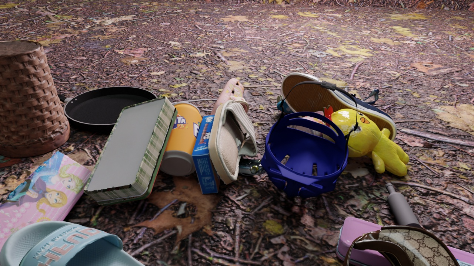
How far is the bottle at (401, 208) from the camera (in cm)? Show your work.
Endpoints: (387, 183), (411, 226)
Physical size ≈ 8.6 cm
Size in pixels = √((411 - 387)² + (226 - 183)²) = 49 px
Focal length ≈ 340 px
Depth = focal length × physical size / size in pixels = 340 × 8.6 / 49 = 59.7 cm
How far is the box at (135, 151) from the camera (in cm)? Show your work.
Endpoints: (161, 97), (110, 203)
Physical size ≈ 21.2 cm
Size in pixels = √((161 - 110)² + (203 - 97)²) = 118 px
Depth = focal length × physical size / size in pixels = 340 × 21.2 / 118 = 61.1 cm
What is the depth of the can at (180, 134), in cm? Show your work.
Endpoints: (192, 103), (176, 176)
Physical size ≈ 14.8 cm
Size in pixels = √((192 - 176)² + (176 - 103)²) = 75 px
Depth = focal length × physical size / size in pixels = 340 × 14.8 / 75 = 67.1 cm
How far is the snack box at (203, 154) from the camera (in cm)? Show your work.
Endpoints: (203, 116), (209, 193)
Physical size ≈ 15.0 cm
Size in pixels = √((209 - 203)² + (193 - 116)²) = 77 px
Depth = focal length × physical size / size in pixels = 340 × 15.0 / 77 = 66.2 cm
